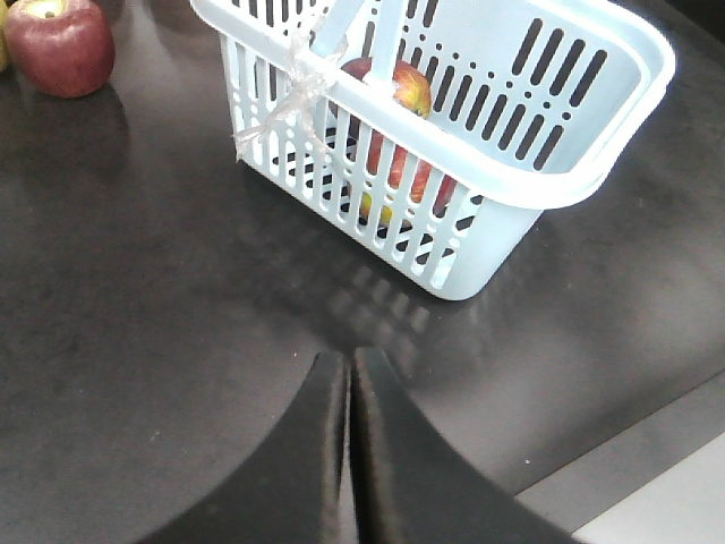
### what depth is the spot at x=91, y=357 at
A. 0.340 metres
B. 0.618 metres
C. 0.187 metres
A. 0.340 metres

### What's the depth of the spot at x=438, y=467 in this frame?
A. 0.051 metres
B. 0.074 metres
B. 0.074 metres

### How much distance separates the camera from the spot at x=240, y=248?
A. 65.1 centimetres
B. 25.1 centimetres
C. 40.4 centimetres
C. 40.4 centimetres

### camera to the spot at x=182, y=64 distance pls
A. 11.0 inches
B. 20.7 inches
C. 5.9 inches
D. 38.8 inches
B. 20.7 inches

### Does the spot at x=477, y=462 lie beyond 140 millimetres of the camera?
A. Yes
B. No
A. Yes

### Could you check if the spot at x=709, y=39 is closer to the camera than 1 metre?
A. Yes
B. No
A. Yes

